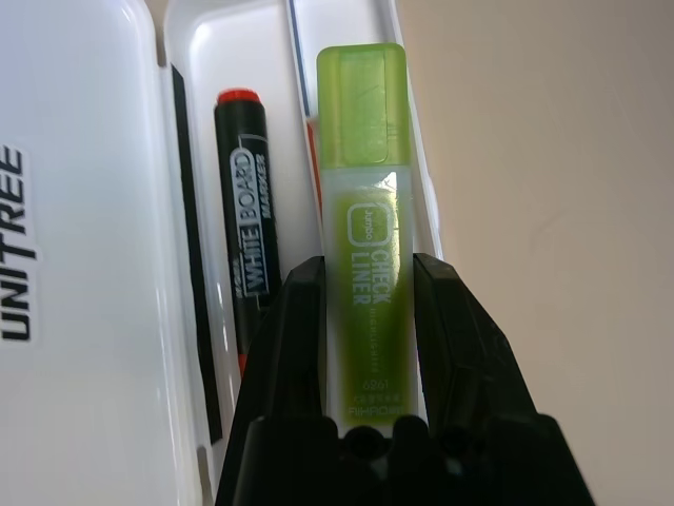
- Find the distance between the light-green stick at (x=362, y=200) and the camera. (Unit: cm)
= 11.2
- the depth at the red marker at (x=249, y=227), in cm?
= 13.6
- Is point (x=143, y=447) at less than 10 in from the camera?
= Yes
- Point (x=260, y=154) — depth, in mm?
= 141
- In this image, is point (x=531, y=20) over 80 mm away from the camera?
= Yes
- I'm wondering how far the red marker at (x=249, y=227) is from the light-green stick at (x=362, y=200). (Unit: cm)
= 4.4
